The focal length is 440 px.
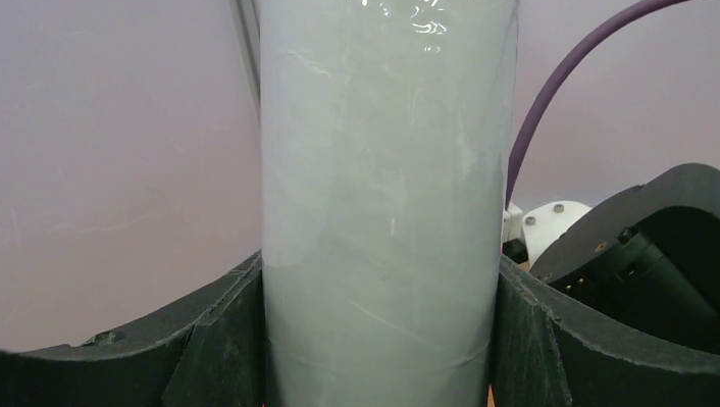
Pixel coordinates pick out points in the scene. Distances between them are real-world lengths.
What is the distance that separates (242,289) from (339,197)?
0.037 m

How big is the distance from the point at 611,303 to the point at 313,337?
91 mm

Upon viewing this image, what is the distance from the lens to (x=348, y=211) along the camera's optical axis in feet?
0.292

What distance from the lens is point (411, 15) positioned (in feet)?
0.270

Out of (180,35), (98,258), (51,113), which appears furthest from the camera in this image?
(180,35)

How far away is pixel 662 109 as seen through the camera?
58.4 centimetres

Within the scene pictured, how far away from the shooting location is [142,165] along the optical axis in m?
0.447

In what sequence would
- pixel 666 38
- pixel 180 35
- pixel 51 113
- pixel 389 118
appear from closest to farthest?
pixel 389 118 < pixel 51 113 < pixel 180 35 < pixel 666 38

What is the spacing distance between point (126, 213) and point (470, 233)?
1.345 feet

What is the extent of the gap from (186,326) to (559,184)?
674mm

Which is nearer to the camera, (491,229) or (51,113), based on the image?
(491,229)

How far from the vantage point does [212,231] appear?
55.1 centimetres

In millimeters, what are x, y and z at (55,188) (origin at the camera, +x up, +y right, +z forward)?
(12, -238, 357)

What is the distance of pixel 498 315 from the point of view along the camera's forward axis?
11.6 cm

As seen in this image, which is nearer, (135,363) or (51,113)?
(135,363)

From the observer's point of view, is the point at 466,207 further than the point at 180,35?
No

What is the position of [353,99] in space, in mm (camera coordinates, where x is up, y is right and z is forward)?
(20, -1, 86)

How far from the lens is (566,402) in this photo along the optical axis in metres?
0.077

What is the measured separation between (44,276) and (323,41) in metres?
0.358

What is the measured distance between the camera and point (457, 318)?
0.096 m

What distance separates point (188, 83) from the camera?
0.519 m

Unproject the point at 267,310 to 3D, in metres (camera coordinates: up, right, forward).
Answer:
(-0.027, -0.023, 0.111)

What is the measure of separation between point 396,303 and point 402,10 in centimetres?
5.8
